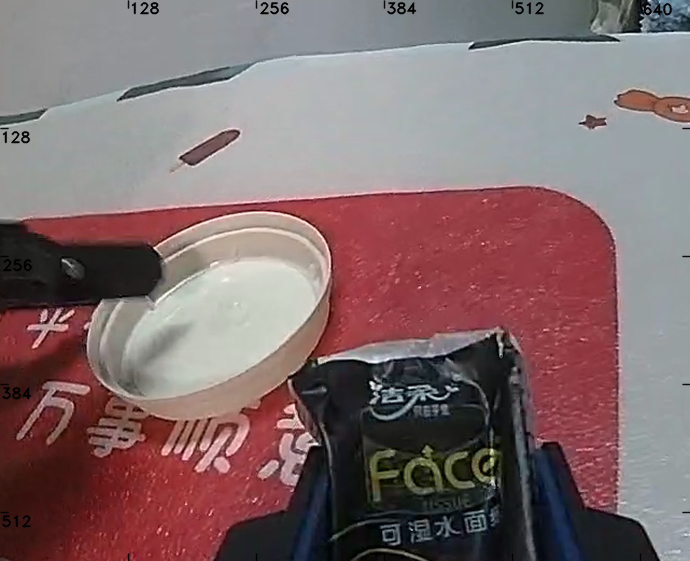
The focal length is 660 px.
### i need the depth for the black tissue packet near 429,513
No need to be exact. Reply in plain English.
Looking through the camera, the black tissue packet near 429,513 is about 11 centimetres away.

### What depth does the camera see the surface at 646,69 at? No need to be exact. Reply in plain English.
The distance from the camera to the surface at 646,69 is 30 centimetres.

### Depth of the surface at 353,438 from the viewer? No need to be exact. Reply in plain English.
Along the camera's viewing axis, the surface at 353,438 is 12 centimetres out.

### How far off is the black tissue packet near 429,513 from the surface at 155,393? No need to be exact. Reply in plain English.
In the real scene, the surface at 155,393 and the black tissue packet near 429,513 are separated by 13 centimetres, point to point.

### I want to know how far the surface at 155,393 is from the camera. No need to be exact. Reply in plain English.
Relative to the camera, the surface at 155,393 sits at a depth of 21 centimetres.

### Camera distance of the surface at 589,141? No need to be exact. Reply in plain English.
The surface at 589,141 is at a depth of 26 centimetres.

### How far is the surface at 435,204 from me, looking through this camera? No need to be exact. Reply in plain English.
Along the camera's viewing axis, the surface at 435,204 is 26 centimetres out.

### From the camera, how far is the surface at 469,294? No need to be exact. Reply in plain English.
From the viewpoint of this photo, the surface at 469,294 is 21 centimetres away.

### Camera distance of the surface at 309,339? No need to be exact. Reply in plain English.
The surface at 309,339 appears at a camera distance of 21 centimetres.

